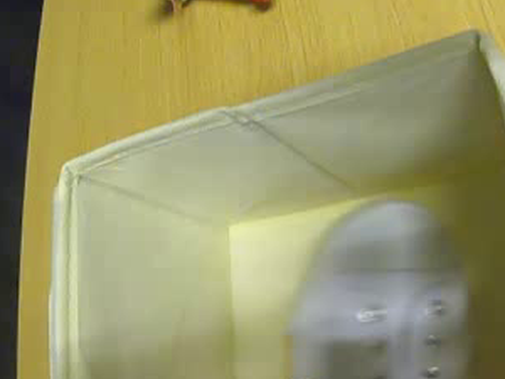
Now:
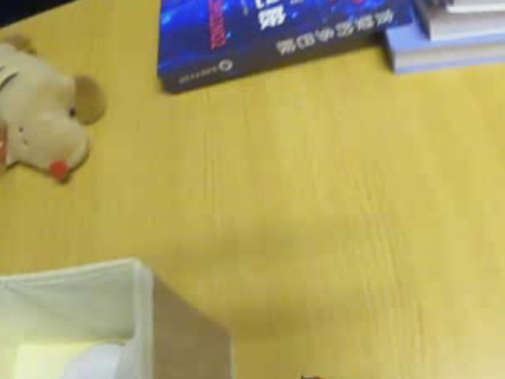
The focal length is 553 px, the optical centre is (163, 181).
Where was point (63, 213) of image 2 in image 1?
[273, 45]
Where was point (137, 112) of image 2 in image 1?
out of view
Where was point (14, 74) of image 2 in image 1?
out of view
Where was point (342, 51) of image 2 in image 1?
out of view
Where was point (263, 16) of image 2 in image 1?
out of view
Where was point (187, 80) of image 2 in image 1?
out of view
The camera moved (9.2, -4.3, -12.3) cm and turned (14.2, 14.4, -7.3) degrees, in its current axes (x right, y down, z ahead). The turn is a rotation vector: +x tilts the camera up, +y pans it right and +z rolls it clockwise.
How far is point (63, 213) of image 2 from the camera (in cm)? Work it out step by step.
In image 1: (273, 45)
Lens distortion: too large to triangulate
Depth ≈ 56.0 cm
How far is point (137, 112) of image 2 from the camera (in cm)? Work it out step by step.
In image 1: out of view, so can't triangulate
Depth ≈ 60.2 cm
